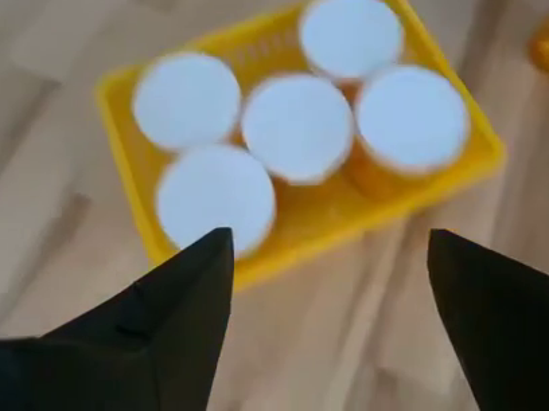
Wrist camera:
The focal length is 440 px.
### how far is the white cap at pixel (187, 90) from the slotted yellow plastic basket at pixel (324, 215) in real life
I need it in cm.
7.8

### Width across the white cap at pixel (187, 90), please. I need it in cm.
4.5

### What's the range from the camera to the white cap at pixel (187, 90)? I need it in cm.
18.5

